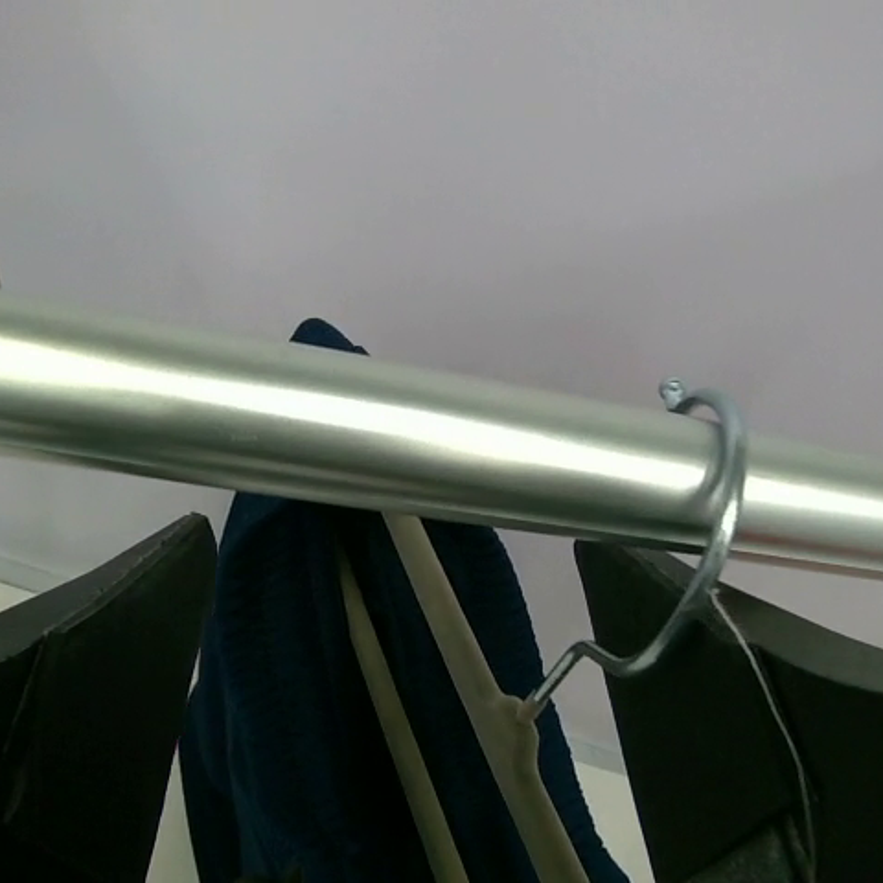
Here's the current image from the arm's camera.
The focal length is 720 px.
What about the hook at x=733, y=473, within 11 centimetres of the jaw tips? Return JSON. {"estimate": true}
